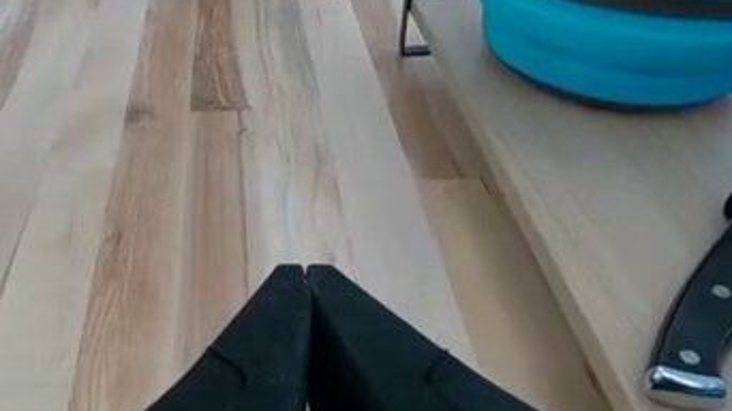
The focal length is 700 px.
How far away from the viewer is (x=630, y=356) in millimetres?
267

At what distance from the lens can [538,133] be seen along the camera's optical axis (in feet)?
1.21

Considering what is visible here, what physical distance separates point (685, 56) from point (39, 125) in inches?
14.54

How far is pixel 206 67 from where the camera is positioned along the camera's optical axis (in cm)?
49.9

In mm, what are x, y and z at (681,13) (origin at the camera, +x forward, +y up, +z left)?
(322, 82, -133)

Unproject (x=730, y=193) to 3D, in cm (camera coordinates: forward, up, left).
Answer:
(32.4, 0.6, -15.1)

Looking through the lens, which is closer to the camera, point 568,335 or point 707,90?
point 568,335

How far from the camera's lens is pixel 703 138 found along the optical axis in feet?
1.23

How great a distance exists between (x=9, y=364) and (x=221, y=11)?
0.37 meters

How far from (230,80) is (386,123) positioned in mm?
119

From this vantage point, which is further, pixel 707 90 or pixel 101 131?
pixel 101 131

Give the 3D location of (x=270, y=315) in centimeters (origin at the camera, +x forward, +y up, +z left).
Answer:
(8.5, -1.3, 1.2)

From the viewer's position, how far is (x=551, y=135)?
14.46 inches

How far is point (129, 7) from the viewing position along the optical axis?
1.877 ft

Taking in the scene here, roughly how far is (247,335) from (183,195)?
0.32 metres

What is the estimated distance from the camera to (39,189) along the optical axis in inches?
15.00

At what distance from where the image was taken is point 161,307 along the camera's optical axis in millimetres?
322

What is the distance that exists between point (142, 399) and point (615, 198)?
0.23m

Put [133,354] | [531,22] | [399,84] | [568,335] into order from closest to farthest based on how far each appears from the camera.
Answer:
[133,354] < [568,335] < [531,22] < [399,84]

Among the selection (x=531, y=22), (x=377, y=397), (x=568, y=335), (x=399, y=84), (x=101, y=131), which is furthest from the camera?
(x=399, y=84)

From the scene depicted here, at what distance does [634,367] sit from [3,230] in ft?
0.99

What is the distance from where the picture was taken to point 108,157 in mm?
409
